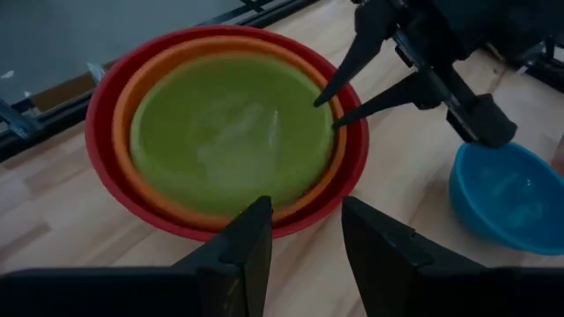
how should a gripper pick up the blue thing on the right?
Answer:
pinch it gently by the rim and lift it straight up.
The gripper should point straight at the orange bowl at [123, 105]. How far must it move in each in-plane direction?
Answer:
Left: 6.2 inches and up: 0.6 inches.
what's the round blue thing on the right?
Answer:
a blue bowl
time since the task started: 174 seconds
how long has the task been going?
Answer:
it's been going for 174 seconds.
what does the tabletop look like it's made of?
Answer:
wood
